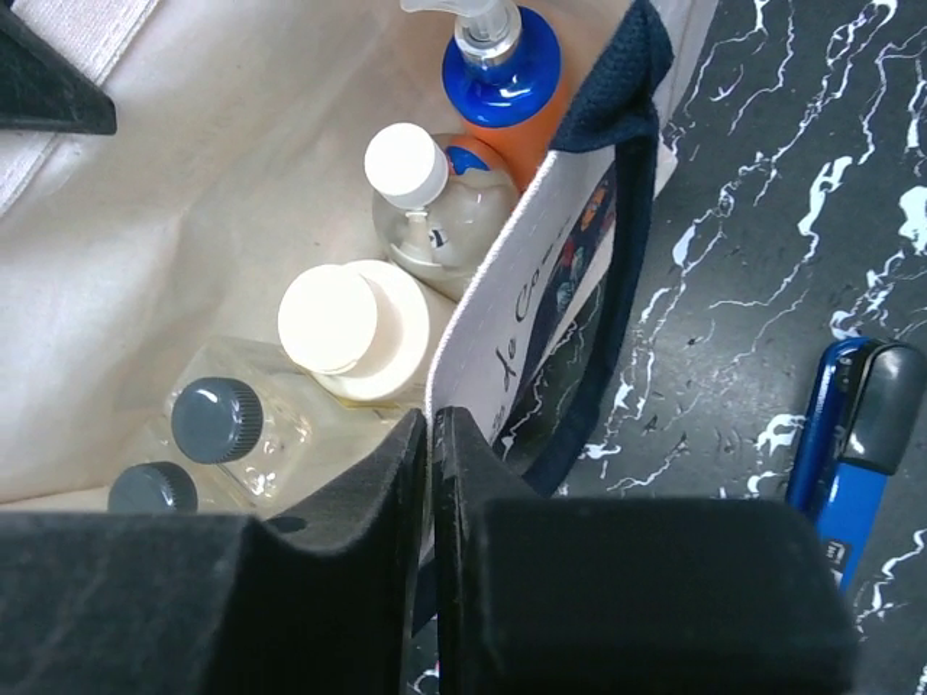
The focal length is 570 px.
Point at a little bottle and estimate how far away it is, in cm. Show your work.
Location: (442, 217)
Endpoints: (392, 258), (465, 137)
Apparent size = √((465 - 392)² + (258 - 137)²) = 141 px
Physical size ≈ 6.9 cm
Distance = focal length · physical size / apparent size = 570 · 6.9 / 141 = 27.9 cm
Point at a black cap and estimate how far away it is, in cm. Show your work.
Location: (217, 419)
Endpoints: (171, 419), (262, 419)
Apparent size = 262 - 171 = 91 px
Physical size ≈ 3.7 cm
Distance = focal length · physical size / apparent size = 570 · 3.7 / 91 = 23.2 cm
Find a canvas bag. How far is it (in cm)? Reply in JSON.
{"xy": [155, 238], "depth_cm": 24.9}
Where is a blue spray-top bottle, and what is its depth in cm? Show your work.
Location: (503, 76)
Endpoints: (450, 101), (560, 45)
Apparent size = √((560 - 450)² + (101 - 45)²) = 123 px
Physical size ≈ 5.3 cm
Distance = focal length · physical size / apparent size = 570 · 5.3 / 123 = 24.6 cm
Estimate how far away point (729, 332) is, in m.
0.35
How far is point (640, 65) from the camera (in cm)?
12.8
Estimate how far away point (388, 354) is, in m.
0.26
